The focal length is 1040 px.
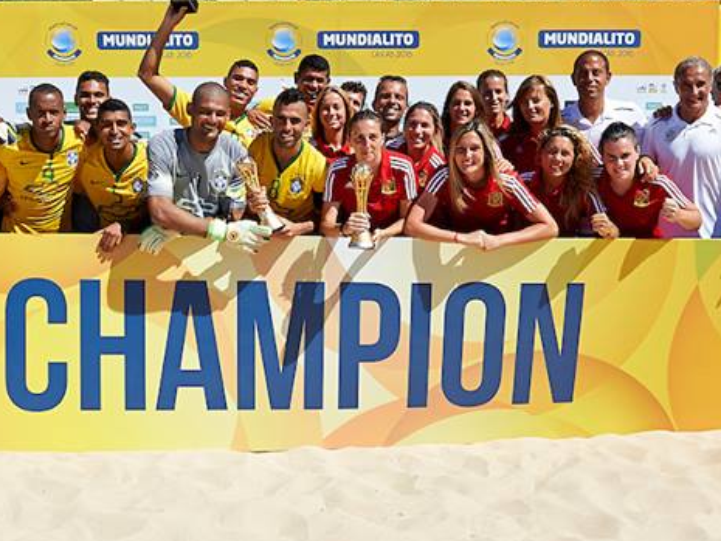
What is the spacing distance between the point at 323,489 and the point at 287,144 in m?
1.47

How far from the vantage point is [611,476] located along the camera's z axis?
408 cm

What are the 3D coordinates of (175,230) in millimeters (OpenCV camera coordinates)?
(-754, -165, 4214)

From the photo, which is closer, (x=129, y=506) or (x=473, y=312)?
(x=129, y=506)

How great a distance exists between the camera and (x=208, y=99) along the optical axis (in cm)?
426

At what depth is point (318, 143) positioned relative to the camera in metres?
4.98

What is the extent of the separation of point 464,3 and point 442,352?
5.74m

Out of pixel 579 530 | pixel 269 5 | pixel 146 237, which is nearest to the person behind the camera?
pixel 579 530

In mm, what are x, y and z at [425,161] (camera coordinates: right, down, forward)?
(289, -485, 4644)

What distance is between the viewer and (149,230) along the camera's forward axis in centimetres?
421

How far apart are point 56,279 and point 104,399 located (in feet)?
1.77

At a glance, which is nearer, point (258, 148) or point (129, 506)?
point (129, 506)

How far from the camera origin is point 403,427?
4466 mm

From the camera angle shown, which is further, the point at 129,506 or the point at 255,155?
the point at 255,155

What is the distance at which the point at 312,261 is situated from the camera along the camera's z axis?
4316 mm

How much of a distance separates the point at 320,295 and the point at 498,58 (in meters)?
5.77

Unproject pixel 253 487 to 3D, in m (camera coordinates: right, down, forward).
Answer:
(-0.40, 0.82, 3.91)

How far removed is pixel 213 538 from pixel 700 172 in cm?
285

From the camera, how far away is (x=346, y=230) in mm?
4272

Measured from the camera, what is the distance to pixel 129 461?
420cm

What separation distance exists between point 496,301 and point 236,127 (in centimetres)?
161

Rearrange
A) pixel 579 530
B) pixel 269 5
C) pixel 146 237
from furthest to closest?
pixel 269 5, pixel 146 237, pixel 579 530

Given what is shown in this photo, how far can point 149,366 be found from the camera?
4.32 meters
